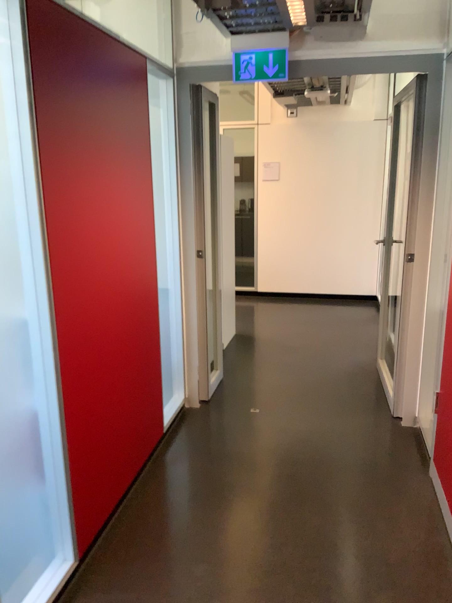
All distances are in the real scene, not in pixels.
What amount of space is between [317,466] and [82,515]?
1.31 metres

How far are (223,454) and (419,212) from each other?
1.79m

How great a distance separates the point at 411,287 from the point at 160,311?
1.59 metres

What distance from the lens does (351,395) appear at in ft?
12.0

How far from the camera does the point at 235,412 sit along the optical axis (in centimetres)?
344

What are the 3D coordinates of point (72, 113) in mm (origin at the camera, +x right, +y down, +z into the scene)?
(-562, -671, 1862)

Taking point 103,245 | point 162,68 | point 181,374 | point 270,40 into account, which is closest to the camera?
point 103,245

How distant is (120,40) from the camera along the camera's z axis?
8.27ft

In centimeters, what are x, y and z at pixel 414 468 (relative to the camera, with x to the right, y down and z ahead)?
(103, 94, 274)

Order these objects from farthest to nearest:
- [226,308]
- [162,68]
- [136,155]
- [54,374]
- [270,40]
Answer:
[226,308] > [162,68] > [270,40] > [136,155] > [54,374]

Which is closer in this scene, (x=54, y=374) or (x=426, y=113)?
(x=54, y=374)

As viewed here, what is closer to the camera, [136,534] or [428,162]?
[136,534]

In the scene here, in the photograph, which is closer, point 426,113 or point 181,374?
point 426,113

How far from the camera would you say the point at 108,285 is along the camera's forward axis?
7.35 ft

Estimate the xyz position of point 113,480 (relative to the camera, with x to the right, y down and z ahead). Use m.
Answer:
(-0.52, 0.86, 2.32)

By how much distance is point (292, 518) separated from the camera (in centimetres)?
236

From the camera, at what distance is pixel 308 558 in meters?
2.12

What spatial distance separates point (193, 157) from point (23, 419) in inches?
77.6

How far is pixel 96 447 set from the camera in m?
2.15

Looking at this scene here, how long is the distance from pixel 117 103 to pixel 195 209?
1.09m

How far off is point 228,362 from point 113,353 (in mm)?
2116

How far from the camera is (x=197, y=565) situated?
2.09 meters

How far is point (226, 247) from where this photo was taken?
4617mm
